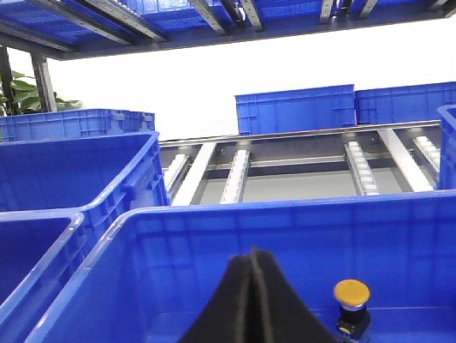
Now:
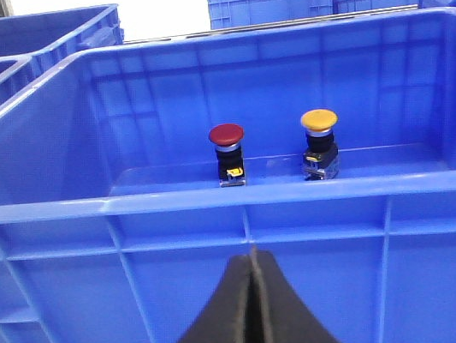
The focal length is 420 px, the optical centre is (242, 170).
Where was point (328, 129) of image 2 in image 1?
[360, 305]
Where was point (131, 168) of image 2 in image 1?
[165, 313]
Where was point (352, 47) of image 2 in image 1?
[382, 220]
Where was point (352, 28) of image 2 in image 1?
[383, 205]
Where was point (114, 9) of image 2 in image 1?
[155, 140]
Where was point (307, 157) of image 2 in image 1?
[340, 327]
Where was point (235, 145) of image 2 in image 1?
hidden
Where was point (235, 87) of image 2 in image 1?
[270, 247]
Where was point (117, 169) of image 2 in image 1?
[152, 316]
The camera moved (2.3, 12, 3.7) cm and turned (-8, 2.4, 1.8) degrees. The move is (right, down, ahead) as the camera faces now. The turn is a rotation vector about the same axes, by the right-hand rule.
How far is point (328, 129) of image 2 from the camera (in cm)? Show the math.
Match in image 1: (360, 305)
Lens distortion: small
With the camera's turn undone = (360, 305) rotated by (8, -2.4, -1.8) degrees = (341, 238)
Disparity in y = 238 - 129 = 109 px
Pixels from centre = 238 - 170 = 68 px
Depth = (focal length × move down - pixels from centre × move ahead) / disparity = (420 × 12 - 68 × 3.7) / 109 = (5040 - 251.6) / 109 = 4788.4 / 109 = 43.9 cm
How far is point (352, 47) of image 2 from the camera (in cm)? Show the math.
Match in image 1: (382, 220)
Lens distortion: small
With the camera's turn undone = (382, 220) rotated by (8, -2.4, -1.8) degrees = (362, 157)
Disparity in y = 157 - 47 = 110 px
Pixels from centre = 157 - 170 = -13 px
Depth = (focal length × move down - pixels from centre × move ahead) / disparity = (420 × 12 - (-13) × 3.7) / 110 = (5040 - (-48.1)) / 110 = 5088.1 / 110 = 46.3 cm
